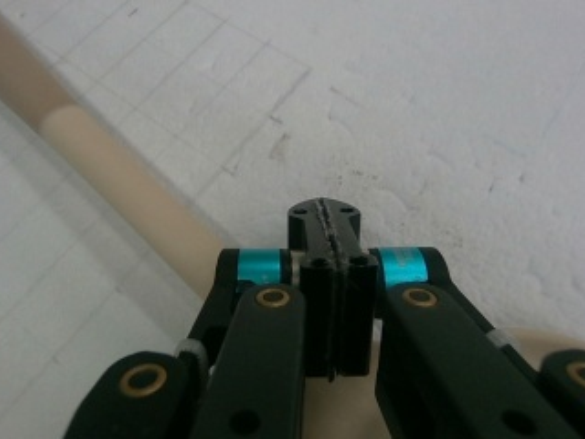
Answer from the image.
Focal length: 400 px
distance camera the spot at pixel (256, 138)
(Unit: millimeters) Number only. 125
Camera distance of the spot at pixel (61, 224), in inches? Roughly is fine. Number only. 5
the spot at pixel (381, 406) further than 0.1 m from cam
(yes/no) No
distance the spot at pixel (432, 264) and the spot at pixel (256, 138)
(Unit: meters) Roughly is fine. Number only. 0.07
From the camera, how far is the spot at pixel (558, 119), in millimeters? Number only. 126
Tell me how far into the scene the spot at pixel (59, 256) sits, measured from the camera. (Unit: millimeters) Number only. 112
